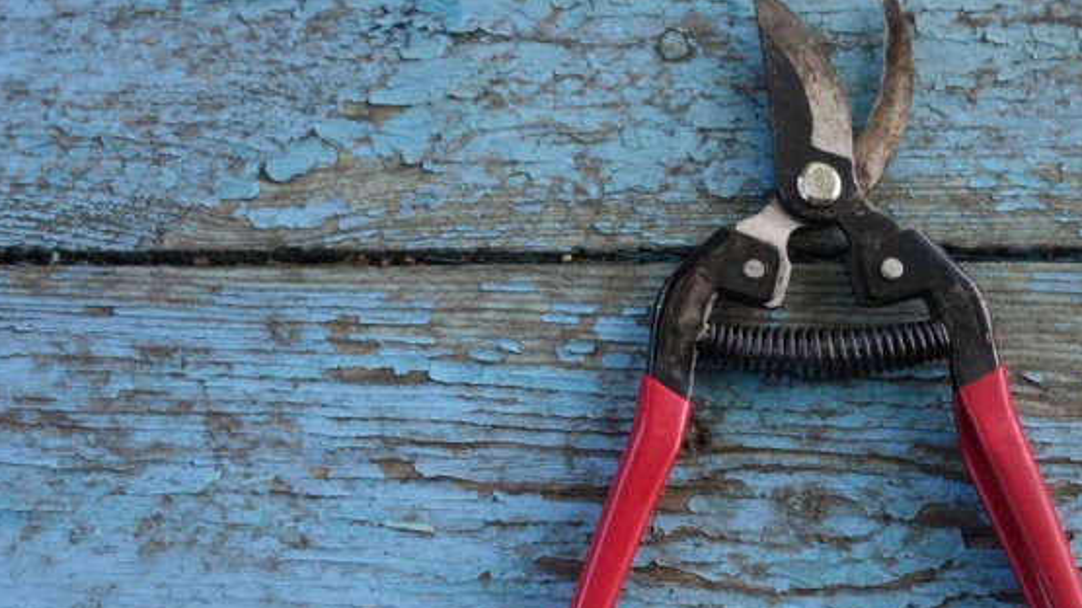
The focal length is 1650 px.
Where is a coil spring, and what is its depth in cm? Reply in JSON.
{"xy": [825, 347], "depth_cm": 36.1}
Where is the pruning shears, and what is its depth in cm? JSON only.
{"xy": [813, 351], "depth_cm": 36.1}
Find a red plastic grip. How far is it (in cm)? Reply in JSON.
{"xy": [1055, 601], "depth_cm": 34.6}
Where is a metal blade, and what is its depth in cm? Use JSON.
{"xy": [800, 92], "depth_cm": 37.9}
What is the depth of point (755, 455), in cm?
38.7
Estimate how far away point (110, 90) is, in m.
0.412
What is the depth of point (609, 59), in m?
0.406
